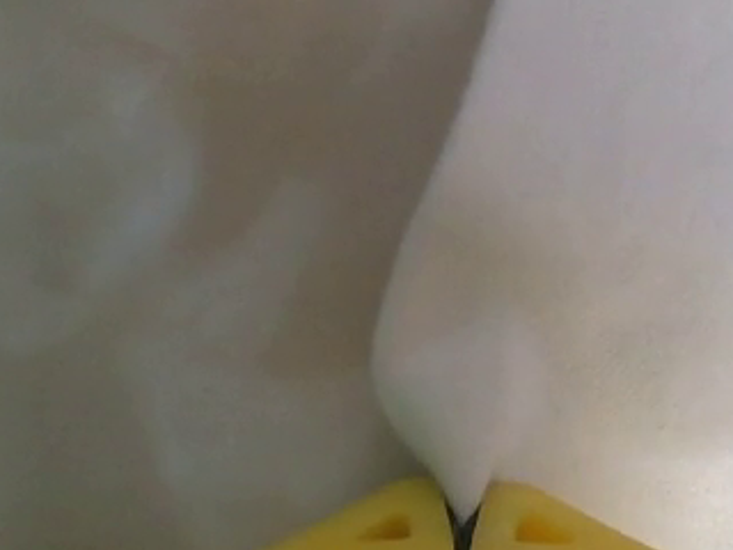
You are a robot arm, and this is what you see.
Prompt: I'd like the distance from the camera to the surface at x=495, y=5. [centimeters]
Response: Roughly 8.9 cm from the viewpoint.

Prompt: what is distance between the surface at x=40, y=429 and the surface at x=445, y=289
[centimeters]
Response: I'd say 4.3 cm.

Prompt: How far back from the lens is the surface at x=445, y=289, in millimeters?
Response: Somewhere near 91 mm.

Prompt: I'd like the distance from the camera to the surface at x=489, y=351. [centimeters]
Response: 9.2 cm, roughly.

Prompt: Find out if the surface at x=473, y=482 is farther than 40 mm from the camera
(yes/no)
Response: yes

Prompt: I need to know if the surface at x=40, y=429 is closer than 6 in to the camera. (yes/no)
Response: yes

